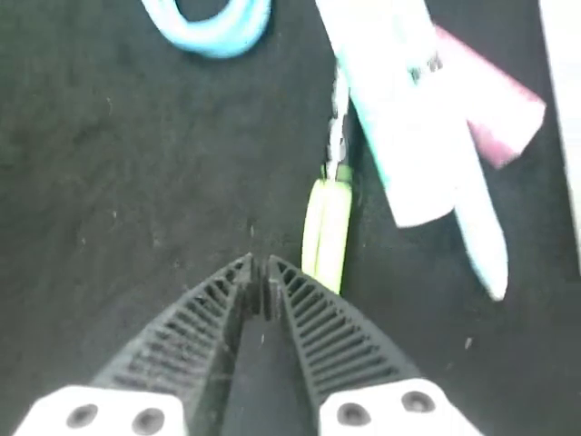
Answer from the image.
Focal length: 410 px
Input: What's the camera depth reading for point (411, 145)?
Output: Depth: 13.5cm.
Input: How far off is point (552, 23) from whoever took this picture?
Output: I'd estimate 16.0cm.
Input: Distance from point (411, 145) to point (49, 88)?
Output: I'd say 13.9cm.
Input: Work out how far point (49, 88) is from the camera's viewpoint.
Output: 16.2cm or so.
